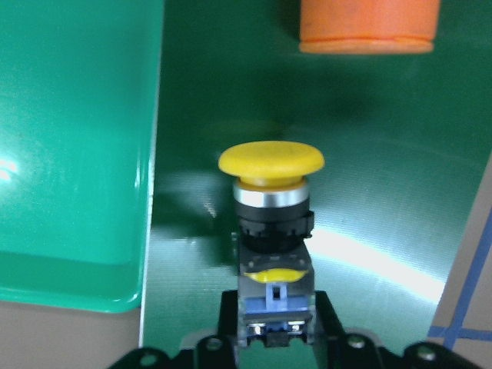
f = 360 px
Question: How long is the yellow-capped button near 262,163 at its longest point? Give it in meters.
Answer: 0.04 meters

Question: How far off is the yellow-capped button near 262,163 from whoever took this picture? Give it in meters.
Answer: 0.12 meters

